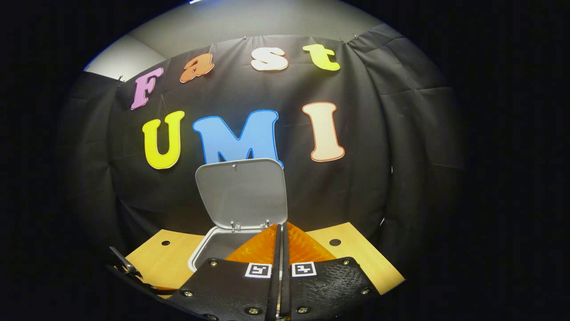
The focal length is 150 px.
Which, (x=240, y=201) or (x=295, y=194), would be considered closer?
(x=240, y=201)

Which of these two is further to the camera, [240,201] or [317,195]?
[317,195]

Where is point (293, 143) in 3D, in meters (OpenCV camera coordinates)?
(0.041, -0.092, 0.568)

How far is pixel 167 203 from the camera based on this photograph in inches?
19.79

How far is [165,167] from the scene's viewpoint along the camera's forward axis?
48.2 centimetres

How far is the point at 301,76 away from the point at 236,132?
1.357 ft

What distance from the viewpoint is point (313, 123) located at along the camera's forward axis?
0.574 m

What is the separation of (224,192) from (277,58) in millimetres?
698

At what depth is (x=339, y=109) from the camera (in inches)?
23.20

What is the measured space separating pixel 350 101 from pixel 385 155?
358 millimetres

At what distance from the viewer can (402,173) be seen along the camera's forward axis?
0.522 meters

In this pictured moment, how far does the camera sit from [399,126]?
520mm

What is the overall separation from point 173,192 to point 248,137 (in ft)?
1.501

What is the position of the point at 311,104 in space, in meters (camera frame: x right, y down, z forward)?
(0.124, -0.296, 0.566)

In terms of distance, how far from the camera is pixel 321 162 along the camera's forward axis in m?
0.596

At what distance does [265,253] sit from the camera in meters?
0.084

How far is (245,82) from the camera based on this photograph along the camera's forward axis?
1.671ft

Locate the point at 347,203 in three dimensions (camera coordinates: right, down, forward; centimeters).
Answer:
(31.6, 22.5, 63.7)

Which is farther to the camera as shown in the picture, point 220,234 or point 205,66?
point 205,66

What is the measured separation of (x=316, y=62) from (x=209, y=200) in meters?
0.799

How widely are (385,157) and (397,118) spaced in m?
0.244
